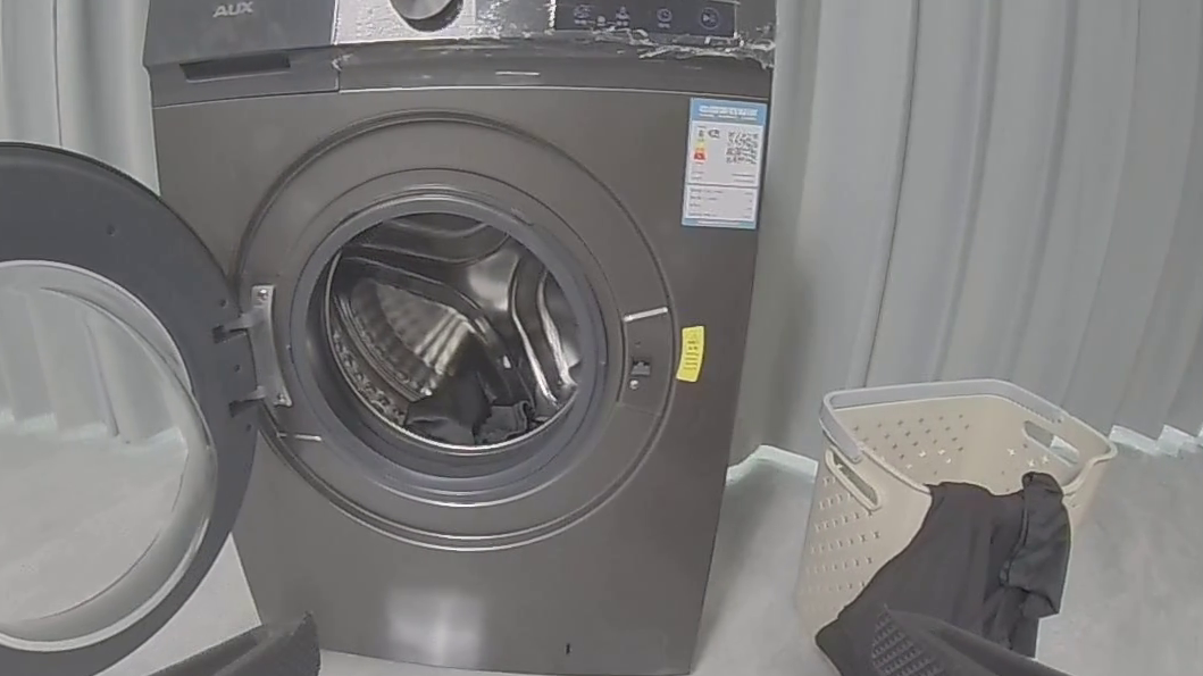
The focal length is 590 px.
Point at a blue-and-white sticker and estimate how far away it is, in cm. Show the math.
Position in the image: (724, 166)
Opposite edges: (719, 227), (729, 100)
Apparent span = √((729 - 719)² + (227 - 100)²) = 127 px
Physical span ≈ 11.1 cm
Distance = focal length · physical span / apparent span = 590 · 11.1 / 127 = 51.6 cm
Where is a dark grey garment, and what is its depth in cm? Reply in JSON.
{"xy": [982, 566], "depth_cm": 54.7}
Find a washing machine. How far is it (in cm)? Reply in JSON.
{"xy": [420, 318], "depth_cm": 87.6}
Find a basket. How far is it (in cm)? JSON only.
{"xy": [913, 439], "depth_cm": 83.4}
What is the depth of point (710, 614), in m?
0.844
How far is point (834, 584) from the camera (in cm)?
71.6
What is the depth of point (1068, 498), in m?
0.614
